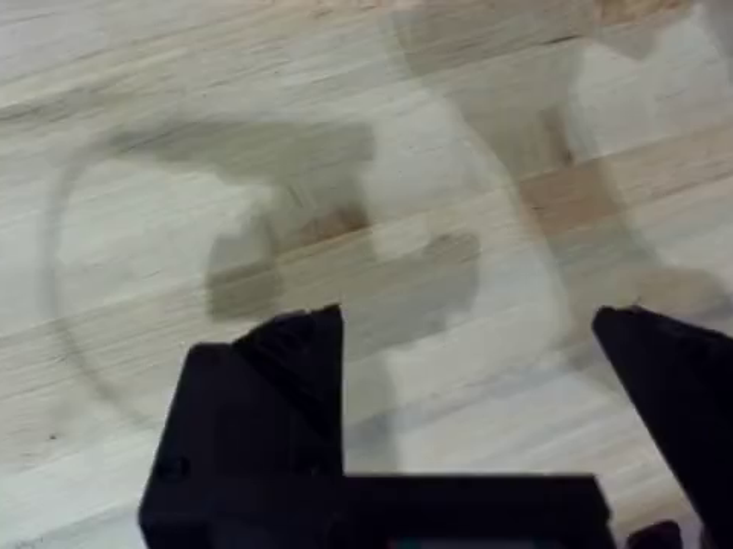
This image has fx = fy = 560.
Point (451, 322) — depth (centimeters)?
42.2 centimeters
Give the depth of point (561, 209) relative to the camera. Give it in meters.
0.430 meters
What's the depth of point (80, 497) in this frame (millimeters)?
378 millimeters
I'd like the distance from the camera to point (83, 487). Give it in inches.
14.8 inches
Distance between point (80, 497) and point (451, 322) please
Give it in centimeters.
29.2 centimeters
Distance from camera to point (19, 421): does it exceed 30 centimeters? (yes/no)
yes
